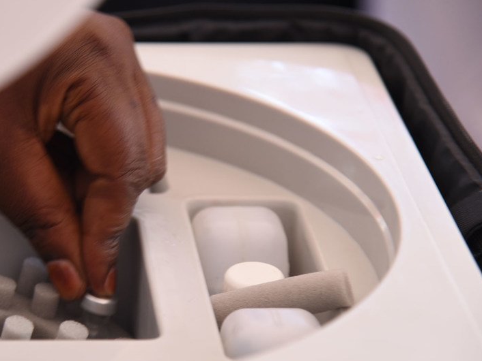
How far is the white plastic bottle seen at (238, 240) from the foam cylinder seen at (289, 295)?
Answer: 6 centimeters
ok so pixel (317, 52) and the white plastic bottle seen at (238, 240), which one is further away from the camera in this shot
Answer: pixel (317, 52)
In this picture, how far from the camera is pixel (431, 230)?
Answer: 61 centimeters
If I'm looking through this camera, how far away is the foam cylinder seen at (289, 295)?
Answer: 59 centimeters
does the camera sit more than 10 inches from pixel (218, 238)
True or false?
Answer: true
